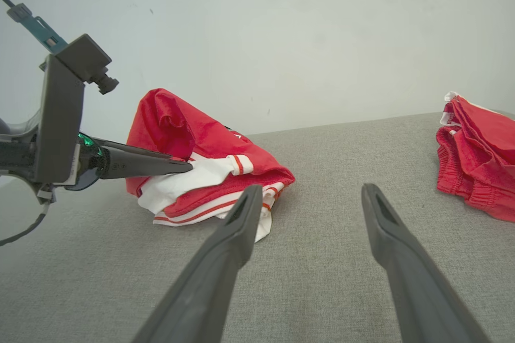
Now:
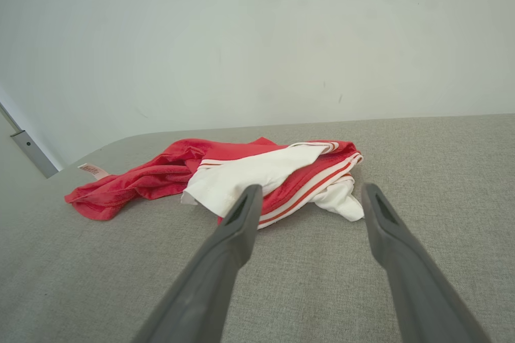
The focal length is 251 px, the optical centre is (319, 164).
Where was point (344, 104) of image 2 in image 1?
[272, 116]
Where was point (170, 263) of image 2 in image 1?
[80, 288]
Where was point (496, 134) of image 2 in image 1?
[393, 134]
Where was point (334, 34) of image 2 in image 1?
[253, 51]
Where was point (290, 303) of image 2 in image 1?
hidden
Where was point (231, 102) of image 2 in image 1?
hidden
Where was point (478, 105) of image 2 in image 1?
[390, 109]
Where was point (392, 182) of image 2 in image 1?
[299, 185]
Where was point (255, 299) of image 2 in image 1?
hidden
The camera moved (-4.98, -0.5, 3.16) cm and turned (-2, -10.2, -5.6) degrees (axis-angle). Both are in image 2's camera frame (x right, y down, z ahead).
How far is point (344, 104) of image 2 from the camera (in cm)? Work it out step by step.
Same point in image 1: (272, 116)
Lens distortion: small
With the camera's turn undone = (272, 116) rotated by (2, 10.2, 5.6) degrees = (322, 106)
Parallax in x = 322 - 344 = -22 px
Pixels from centre = 322 - 319 = 3 px
Depth = (focal length × move right - pixels from centre × move ahead) / parallax = (251 × (-4.98) - 3 × 3.16) / (-22) = (-1249.98 - 9.48) / (-22) = -1259.46 / (-22) = 57.2 cm
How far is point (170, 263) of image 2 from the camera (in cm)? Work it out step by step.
Same point in image 1: (80, 288)
Lens distortion: too large to triangulate
Estimated depth ≈ 22.6 cm
